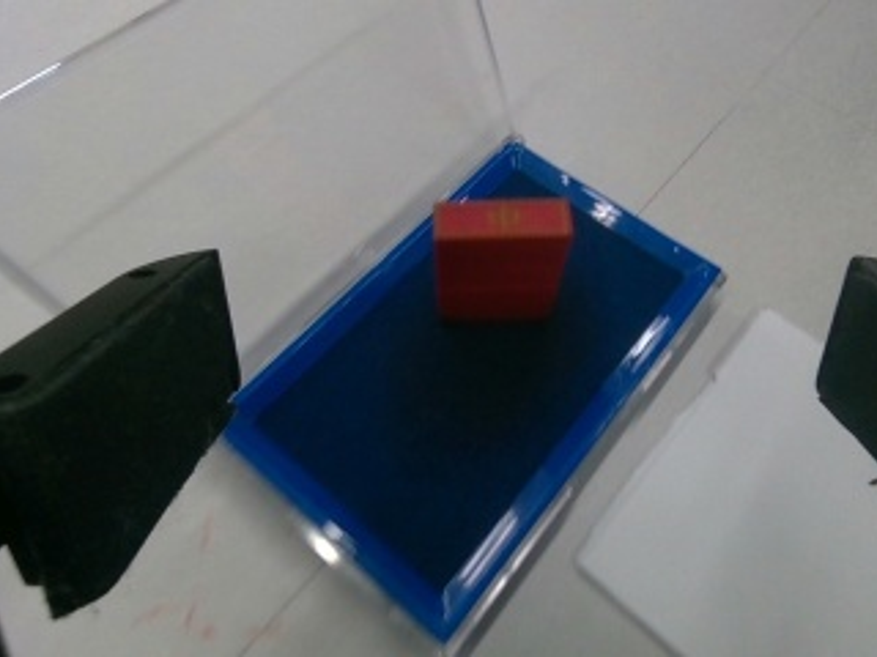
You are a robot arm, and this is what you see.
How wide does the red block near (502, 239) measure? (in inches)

Probably around 1.2 in.

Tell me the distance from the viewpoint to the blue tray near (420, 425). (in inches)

Somewhere near 6.2 in.

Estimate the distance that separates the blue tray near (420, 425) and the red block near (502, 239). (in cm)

Around 5.5 cm, point to point.

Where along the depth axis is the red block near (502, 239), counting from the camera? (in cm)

13.8 cm.

